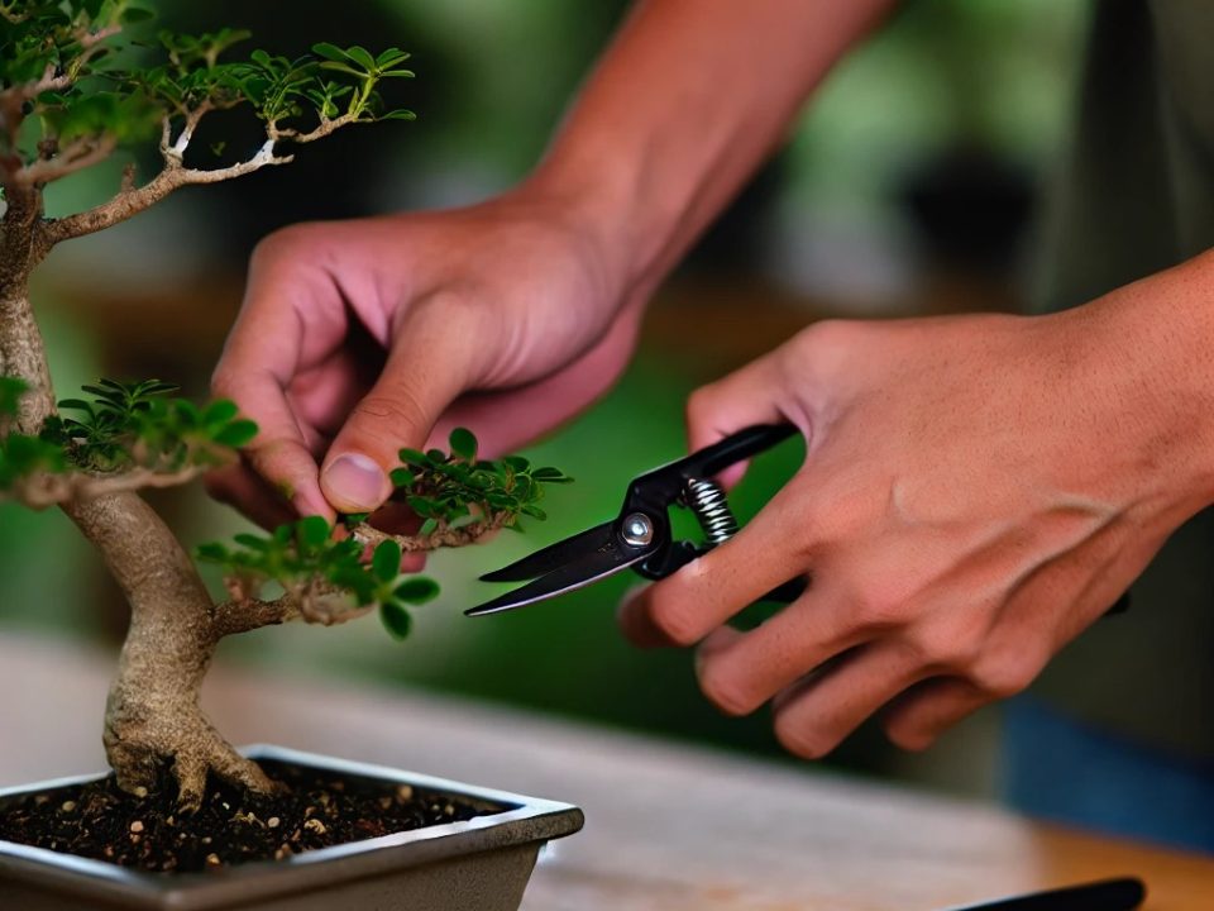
Prompt: Depth-wise, which is further back, the leaf cluster at [325, 567] or the pruning shears at [651, 530]? Answer in JSON.
Response: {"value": "pruning shears"}

Prompt: From the image, estimate how long the pruning shears at [651, 530] really is. [m] Answer in JSON.
Response: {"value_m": 0.191}

Prompt: How far do you reckon the pruning shears at [651, 530] is from the leaf cluster at [325, 567] (m)? Answer in JSON.
Response: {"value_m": 0.157}

Prompt: What's your best estimate of how long the leaf cluster at [325, 567] is (m)? Answer in JSON.
Response: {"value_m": 0.059}

